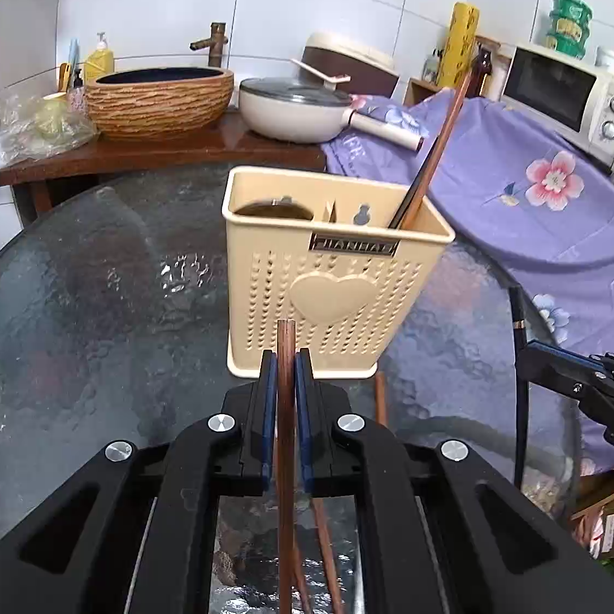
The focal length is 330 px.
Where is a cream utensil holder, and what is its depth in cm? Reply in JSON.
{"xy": [332, 288], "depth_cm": 20.9}
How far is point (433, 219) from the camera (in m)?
0.216
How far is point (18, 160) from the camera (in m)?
0.555
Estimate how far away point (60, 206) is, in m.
0.445
